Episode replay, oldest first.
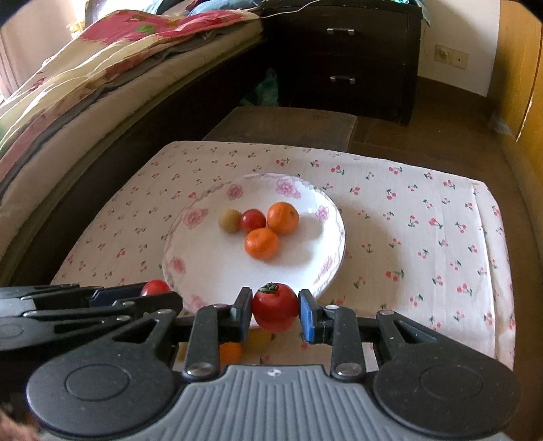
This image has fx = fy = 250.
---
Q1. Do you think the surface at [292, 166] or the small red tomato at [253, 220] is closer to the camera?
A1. The small red tomato at [253, 220]

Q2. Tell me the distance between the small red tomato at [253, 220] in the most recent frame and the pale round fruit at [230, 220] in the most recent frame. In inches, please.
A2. Approx. 1.1 in

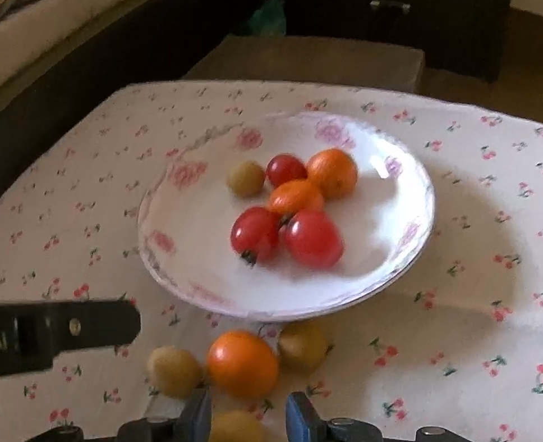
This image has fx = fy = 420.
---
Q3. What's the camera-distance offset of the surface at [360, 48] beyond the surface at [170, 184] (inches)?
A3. Approx. 8.1 in

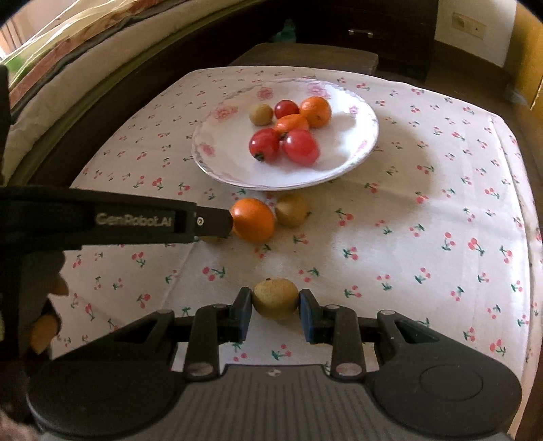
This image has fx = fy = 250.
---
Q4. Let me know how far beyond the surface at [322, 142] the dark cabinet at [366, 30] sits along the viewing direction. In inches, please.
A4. Approx. 16.4 in

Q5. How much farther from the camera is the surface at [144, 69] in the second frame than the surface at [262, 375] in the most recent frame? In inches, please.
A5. 21.0 in

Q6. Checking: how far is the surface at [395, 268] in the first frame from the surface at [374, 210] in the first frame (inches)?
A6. Approx. 3.2 in

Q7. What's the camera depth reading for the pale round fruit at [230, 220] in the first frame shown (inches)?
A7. Approx. 10.9 in

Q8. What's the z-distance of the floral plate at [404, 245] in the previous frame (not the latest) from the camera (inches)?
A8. Approx. 8.9 in

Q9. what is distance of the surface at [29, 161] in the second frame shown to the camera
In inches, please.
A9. Approx. 16.3 in

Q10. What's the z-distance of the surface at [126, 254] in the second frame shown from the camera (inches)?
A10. Approx. 11.1 in

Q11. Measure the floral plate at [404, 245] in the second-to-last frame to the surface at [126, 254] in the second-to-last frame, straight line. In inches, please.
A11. Approx. 7.3 in

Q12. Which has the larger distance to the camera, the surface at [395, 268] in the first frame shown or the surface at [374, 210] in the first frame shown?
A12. The surface at [374, 210] in the first frame shown

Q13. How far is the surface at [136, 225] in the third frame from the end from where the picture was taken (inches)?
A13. Approx. 12.7 in

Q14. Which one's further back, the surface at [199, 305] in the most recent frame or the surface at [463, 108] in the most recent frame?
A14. The surface at [463, 108] in the most recent frame

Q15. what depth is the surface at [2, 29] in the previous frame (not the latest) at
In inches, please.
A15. Approx. 14.0 in

